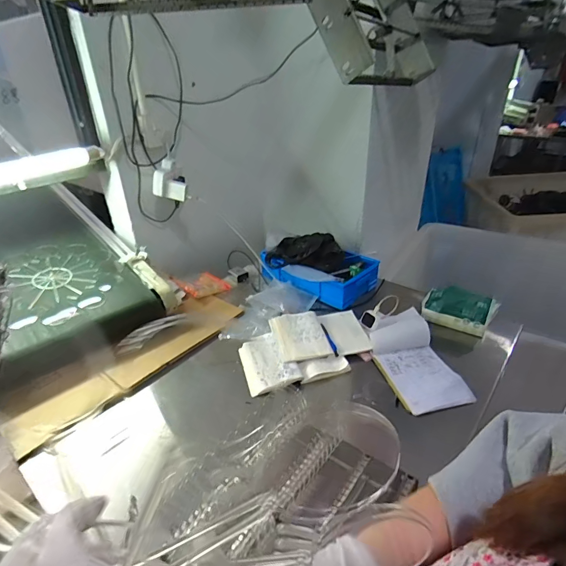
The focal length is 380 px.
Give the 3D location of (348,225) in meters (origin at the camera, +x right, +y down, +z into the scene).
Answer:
(0.283, -0.246, 1.626)

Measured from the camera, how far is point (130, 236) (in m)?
1.205

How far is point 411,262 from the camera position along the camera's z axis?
76.51 inches

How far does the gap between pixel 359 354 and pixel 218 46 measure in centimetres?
93.0

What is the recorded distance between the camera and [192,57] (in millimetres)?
1132

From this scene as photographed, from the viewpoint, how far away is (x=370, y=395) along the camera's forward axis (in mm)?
800

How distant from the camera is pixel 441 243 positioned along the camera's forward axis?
1899 millimetres

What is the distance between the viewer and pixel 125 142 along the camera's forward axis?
1052 mm

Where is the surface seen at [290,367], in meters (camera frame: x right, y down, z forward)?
(0.016, 0.190, 0.852)

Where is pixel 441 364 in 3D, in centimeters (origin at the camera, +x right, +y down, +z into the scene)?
(36.8, 18.8, 87.3)

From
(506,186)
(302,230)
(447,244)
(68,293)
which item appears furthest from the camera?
(506,186)

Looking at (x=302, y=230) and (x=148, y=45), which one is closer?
(x=148, y=45)

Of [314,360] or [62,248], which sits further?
[62,248]

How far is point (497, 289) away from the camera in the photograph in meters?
1.881

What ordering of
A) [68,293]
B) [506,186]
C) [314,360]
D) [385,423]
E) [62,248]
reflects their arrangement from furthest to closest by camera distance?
[506,186] > [62,248] > [68,293] > [314,360] > [385,423]

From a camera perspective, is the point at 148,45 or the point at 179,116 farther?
the point at 179,116

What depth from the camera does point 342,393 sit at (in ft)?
2.642

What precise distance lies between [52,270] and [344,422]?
0.848 meters

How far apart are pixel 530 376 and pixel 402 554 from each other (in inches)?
41.09

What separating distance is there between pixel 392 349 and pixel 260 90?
2.712ft

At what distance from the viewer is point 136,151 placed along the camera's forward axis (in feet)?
3.548

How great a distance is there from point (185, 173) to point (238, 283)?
1.586ft

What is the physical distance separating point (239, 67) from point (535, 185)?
79.97 inches
